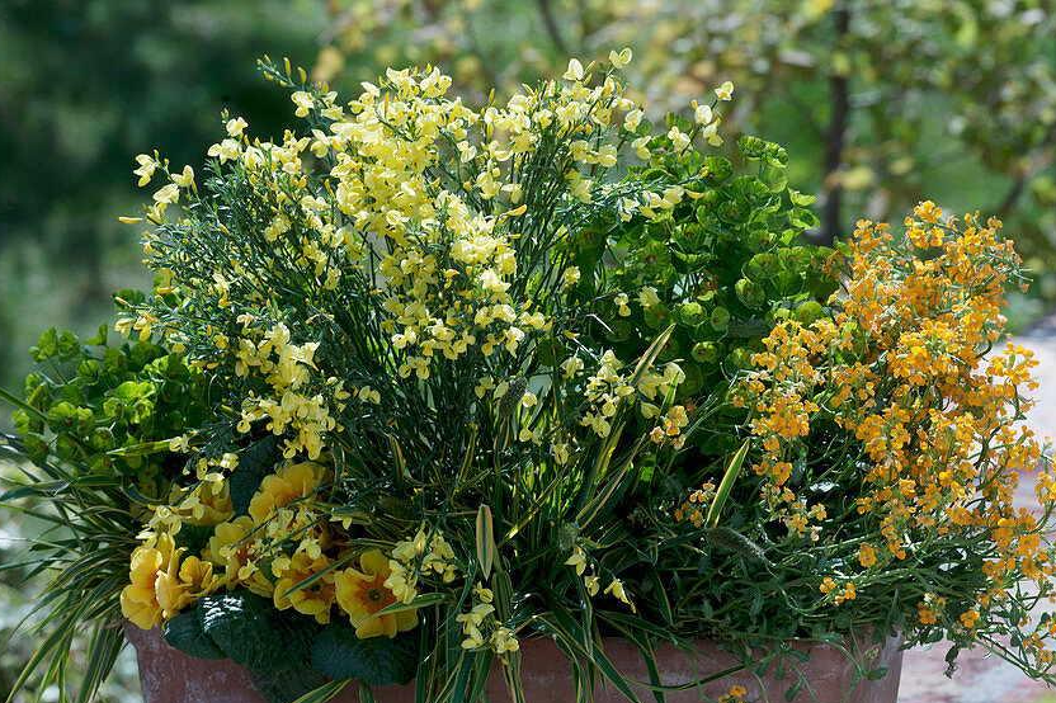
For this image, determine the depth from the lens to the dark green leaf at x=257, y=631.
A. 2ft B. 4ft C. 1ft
B. 4ft
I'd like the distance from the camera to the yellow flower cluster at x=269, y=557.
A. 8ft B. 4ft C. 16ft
B. 4ft
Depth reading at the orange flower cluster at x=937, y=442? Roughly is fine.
4ft
